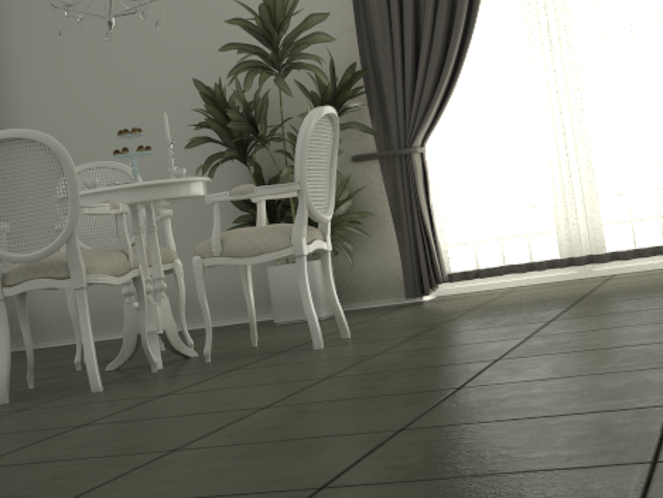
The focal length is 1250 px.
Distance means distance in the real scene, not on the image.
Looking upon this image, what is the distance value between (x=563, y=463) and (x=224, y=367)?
10.1 feet

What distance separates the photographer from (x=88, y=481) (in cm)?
283

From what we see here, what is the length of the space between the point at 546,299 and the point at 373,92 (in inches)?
76.7

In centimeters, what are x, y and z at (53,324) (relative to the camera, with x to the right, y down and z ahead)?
(-194, 52, 874)

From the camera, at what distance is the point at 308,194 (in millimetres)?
5451

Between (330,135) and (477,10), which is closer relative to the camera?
(330,135)

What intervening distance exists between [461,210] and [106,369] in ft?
8.94

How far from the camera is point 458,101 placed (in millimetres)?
7679

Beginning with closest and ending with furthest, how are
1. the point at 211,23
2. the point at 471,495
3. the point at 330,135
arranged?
the point at 471,495 → the point at 330,135 → the point at 211,23

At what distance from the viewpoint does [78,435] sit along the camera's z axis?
3685mm

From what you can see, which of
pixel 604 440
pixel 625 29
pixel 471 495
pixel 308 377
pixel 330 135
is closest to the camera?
pixel 471 495

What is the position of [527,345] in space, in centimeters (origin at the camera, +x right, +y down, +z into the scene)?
(68, 34, 437)

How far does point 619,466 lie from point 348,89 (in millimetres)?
5479

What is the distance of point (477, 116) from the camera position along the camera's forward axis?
769 cm

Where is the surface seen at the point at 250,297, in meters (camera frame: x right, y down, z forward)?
(-0.39, 0.23, 6.03)

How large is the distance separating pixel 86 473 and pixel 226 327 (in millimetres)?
5095

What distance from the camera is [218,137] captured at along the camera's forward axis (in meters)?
8.29

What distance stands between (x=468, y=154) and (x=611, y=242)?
102cm

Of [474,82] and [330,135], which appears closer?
[330,135]

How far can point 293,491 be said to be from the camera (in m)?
2.39

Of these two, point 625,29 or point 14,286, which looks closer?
point 14,286

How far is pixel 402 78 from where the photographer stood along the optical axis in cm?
760

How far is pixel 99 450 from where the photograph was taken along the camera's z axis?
10.8ft
